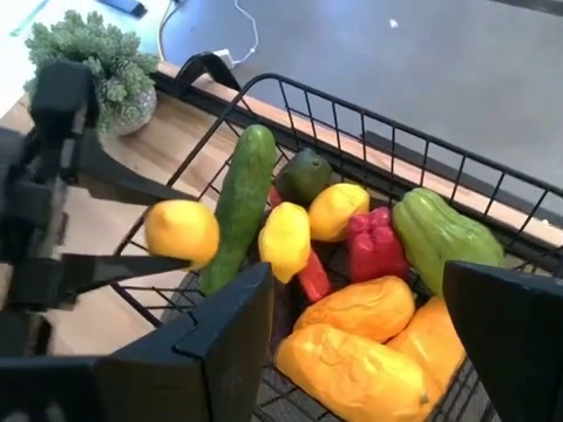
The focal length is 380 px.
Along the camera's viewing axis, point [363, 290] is 12.3 in out.
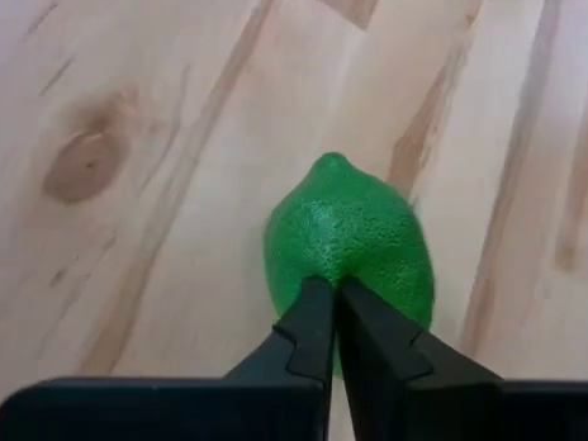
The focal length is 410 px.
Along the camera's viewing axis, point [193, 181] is 4.8 in out.
